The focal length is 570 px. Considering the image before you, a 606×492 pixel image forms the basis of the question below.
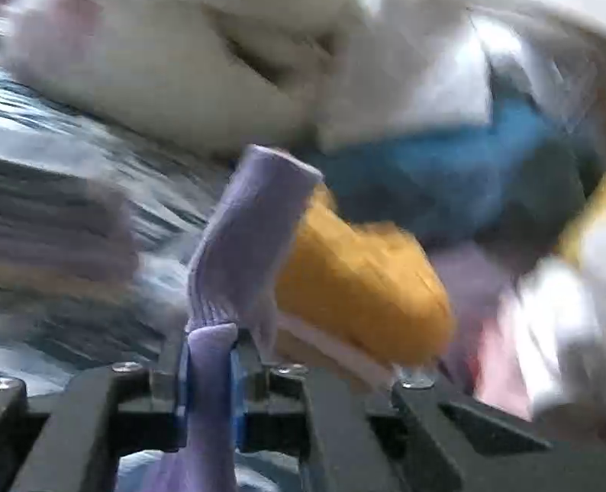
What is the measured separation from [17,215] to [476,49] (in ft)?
2.531

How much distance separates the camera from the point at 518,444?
0.080 metres

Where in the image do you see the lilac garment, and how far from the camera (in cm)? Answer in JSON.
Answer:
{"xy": [243, 246], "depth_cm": 14.6}

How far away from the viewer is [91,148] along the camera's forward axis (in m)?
0.450

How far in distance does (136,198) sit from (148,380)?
590mm

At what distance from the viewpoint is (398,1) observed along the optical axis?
0.910 meters

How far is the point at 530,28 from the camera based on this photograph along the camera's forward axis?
110.8cm

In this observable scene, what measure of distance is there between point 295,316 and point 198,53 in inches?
19.23

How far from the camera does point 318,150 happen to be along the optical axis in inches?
36.49

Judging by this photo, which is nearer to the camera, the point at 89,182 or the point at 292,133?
the point at 89,182

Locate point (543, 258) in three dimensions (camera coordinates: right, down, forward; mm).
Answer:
(353, 23, 783)

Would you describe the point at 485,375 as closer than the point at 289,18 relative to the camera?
Yes

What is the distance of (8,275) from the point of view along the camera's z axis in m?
0.396

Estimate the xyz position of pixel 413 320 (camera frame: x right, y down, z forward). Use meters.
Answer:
(0.083, 0.056, 0.420)

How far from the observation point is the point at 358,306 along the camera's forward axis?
1.364 feet

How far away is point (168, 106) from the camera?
31.15 inches

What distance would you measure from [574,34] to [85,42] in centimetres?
94.0

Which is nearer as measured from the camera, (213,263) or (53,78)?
(213,263)
